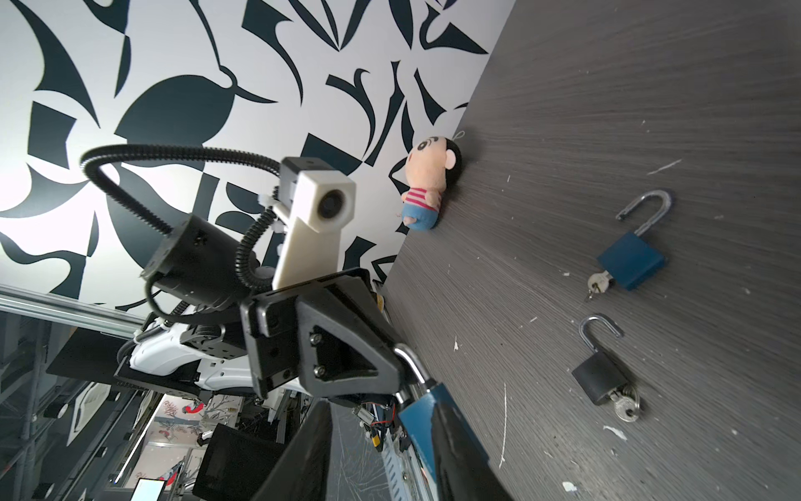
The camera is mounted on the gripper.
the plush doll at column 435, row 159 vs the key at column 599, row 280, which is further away plush doll
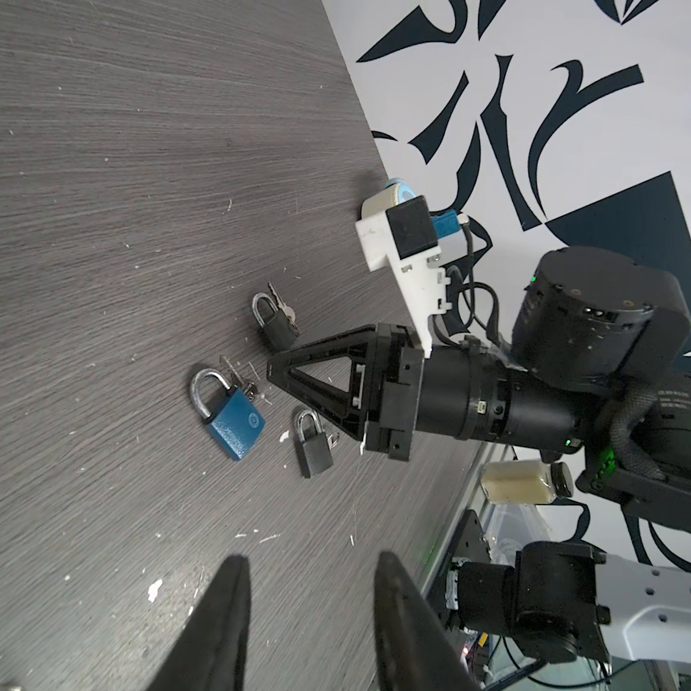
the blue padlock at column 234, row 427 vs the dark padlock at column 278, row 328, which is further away dark padlock
